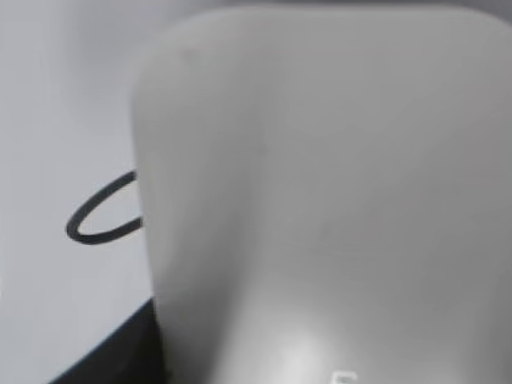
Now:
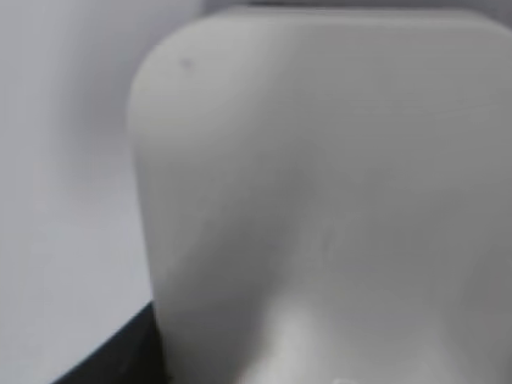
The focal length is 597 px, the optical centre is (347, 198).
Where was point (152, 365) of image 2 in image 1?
on the gripper
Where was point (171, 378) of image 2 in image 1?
on the gripper
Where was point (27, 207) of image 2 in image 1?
out of view
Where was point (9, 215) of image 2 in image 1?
out of view
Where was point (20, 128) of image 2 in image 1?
out of view
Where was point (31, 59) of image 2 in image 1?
out of view
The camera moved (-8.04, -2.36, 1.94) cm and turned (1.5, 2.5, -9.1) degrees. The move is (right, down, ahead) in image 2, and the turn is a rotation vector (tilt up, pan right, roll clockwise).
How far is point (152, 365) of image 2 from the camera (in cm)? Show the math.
In image 1: it moves with the camera, so can't triangulate
Estimated depth ≈ 9.2 cm
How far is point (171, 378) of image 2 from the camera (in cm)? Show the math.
In image 1: it moves with the camera, so can't triangulate
Estimated depth ≈ 9.9 cm
